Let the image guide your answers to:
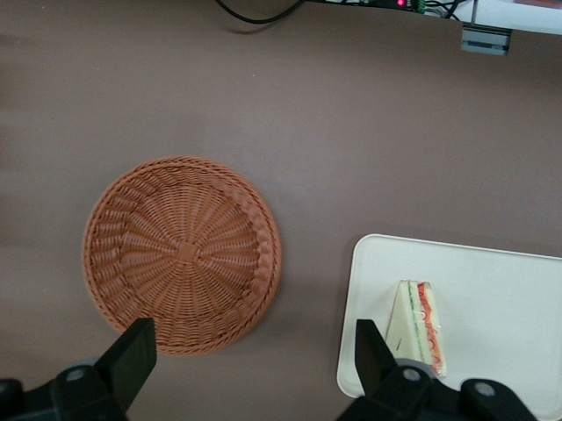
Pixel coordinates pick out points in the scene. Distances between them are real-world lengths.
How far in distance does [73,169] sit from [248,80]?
0.319 metres

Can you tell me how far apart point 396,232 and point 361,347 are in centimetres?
44.1

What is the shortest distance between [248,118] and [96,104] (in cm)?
24.9

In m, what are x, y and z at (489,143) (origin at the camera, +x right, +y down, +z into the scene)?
(0.335, -0.117, 0.550)

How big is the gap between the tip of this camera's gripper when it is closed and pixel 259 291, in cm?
35.2

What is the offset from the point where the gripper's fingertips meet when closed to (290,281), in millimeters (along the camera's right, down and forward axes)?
(23, 54, 385)

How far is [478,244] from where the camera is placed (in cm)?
54.9

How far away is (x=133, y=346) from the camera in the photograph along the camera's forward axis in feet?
0.411

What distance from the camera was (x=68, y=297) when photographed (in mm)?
549

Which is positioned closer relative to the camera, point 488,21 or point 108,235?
point 108,235

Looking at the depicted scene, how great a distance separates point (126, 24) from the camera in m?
0.551

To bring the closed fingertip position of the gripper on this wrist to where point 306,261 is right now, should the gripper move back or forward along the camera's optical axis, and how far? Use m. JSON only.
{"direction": "forward", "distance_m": 0.385}

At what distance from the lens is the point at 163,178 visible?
0.518 m

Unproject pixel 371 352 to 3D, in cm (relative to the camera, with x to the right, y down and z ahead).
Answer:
(3.1, 4.8, 11.9)

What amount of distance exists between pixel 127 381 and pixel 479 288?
1.869ft

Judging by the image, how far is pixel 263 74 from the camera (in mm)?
550

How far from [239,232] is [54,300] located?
1.058ft

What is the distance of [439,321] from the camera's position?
547 millimetres

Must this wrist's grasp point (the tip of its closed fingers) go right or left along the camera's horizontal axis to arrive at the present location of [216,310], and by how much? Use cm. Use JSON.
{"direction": "left", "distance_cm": 9.3}

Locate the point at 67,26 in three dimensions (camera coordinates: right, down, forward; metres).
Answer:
(-0.352, -0.307, 0.552)

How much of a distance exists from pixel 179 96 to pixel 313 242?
32.1 centimetres

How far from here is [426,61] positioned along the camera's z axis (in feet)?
1.807

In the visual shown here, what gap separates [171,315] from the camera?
53.3cm
